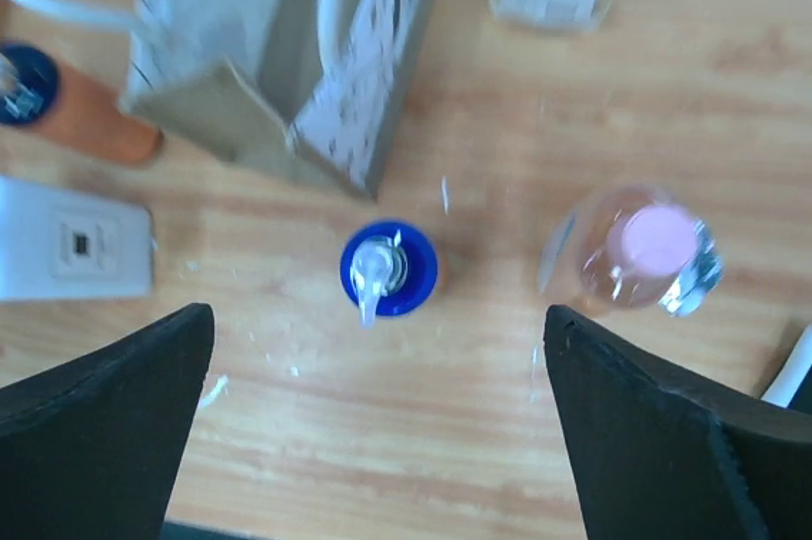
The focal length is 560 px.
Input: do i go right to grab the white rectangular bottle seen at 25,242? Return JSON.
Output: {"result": false}
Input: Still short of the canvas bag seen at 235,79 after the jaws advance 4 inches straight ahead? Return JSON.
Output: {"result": true}
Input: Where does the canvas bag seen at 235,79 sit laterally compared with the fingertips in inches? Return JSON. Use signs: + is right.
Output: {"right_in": -3.4}
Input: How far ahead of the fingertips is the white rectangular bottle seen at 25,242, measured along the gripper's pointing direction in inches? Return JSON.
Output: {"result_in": 5.3}
